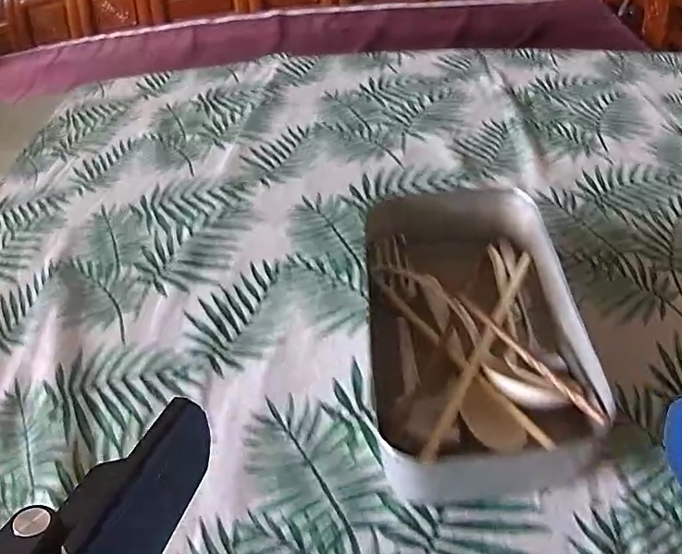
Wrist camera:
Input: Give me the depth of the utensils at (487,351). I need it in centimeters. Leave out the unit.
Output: 33.1
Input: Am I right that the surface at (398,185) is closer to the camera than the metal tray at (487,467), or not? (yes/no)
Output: no
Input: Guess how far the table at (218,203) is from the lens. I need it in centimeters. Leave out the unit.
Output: 50.9
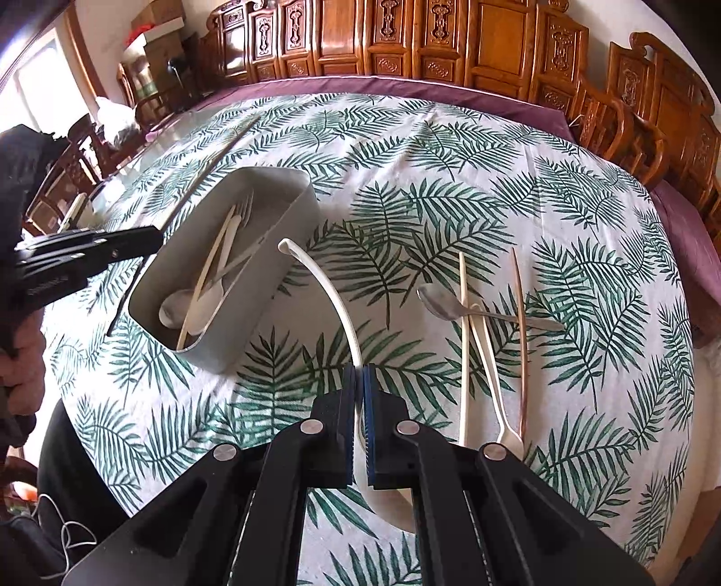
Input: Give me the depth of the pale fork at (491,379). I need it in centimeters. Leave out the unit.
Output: 18.7
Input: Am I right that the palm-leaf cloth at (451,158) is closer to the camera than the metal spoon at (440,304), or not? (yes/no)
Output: no
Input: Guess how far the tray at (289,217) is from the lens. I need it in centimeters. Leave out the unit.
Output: 22.9
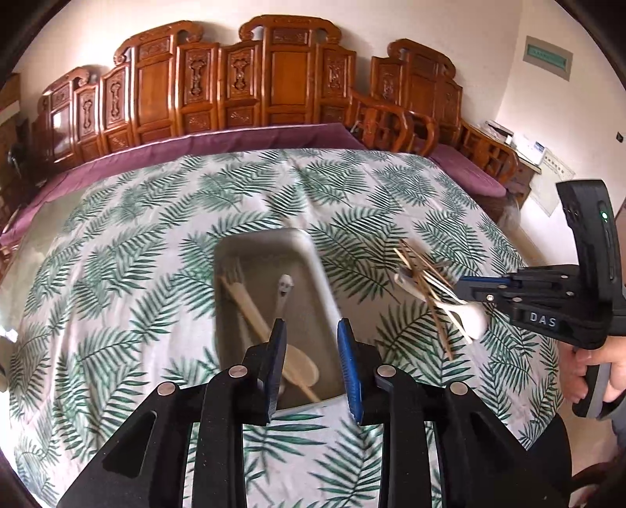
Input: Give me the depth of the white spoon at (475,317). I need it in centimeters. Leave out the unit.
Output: 27.9
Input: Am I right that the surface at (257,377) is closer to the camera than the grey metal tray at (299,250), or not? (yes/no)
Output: yes
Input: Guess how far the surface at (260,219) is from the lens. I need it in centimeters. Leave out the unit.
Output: 39.4
